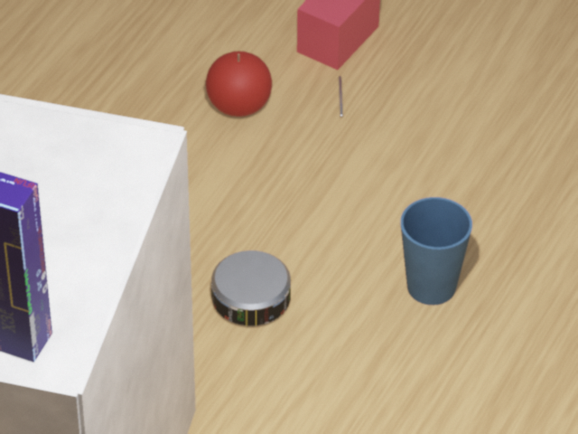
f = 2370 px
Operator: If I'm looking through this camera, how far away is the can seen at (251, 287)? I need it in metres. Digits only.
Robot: 2.50
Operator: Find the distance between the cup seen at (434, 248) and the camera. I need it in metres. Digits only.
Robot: 2.46
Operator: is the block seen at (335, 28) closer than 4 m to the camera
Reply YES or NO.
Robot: YES
